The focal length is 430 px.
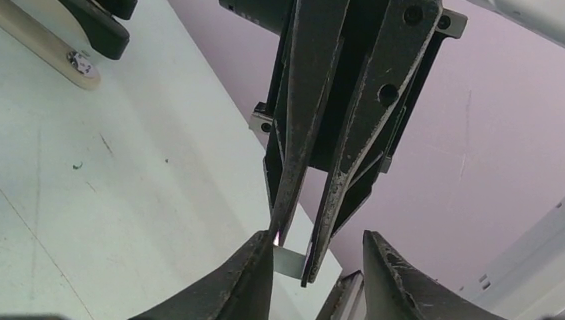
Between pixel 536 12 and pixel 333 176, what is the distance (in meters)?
0.18

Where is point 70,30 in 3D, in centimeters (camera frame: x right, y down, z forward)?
(-17.6, -10.8, 38.3)

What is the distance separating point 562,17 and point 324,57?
0.17 m

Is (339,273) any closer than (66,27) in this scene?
No

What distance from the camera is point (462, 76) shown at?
0.62 m

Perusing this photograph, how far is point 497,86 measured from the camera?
606 mm

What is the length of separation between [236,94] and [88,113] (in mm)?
354

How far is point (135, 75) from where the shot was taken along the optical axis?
0.50m

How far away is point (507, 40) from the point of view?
1.949 feet

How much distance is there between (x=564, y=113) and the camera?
22.75 inches

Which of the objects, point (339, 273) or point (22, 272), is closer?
point (22, 272)

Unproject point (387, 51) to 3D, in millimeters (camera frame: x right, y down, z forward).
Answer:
(43, -44, 174)

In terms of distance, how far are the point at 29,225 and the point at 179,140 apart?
225mm

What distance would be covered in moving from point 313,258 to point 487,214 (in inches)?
22.08

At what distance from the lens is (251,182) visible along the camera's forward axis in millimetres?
581

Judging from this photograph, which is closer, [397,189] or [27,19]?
[27,19]

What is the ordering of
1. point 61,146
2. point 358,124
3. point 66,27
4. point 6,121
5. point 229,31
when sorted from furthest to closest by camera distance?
point 229,31 → point 66,27 → point 61,146 → point 6,121 → point 358,124

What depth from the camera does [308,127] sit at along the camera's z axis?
0.570 feet

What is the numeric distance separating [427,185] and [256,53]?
0.35 meters

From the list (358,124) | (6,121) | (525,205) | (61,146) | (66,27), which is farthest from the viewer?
(525,205)

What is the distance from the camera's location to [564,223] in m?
0.31

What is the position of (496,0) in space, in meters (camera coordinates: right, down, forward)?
(0.126, -0.094, 0.248)

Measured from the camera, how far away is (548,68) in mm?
579
